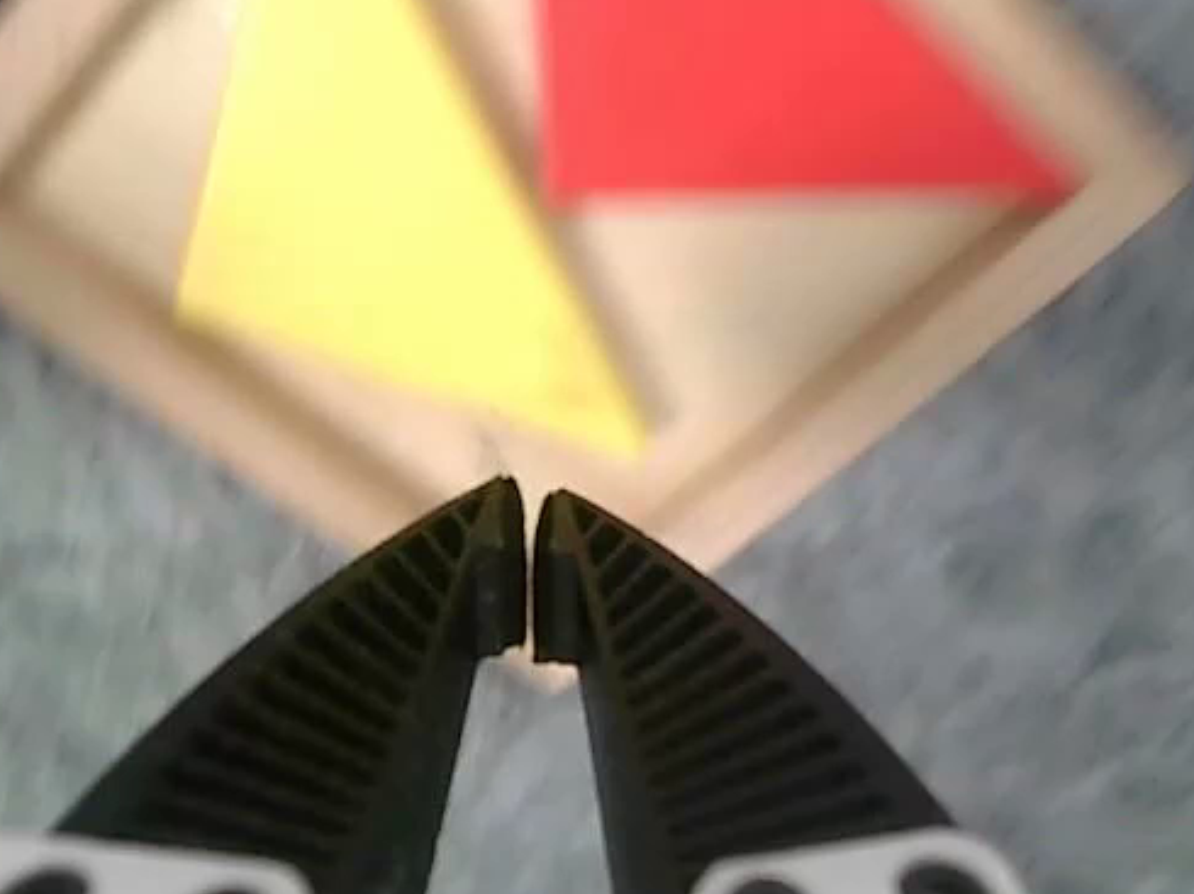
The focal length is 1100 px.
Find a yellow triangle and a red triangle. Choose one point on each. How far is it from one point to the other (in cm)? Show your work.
Yellow triangle: pixel (381, 174), depth ≈ 15.2 cm
Red triangle: pixel (734, 3), depth ≈ 14.3 cm
Difference across the image ≈ 5.2 cm
Depth difference = 15.2 - 14.3 = 0.9 cm
Total distance = √(difference across the image² + depth difference²) = √(5.2² + 0.9²) = 5.3 cm
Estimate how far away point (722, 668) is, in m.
0.096
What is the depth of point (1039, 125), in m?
0.147
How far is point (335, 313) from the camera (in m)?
0.162
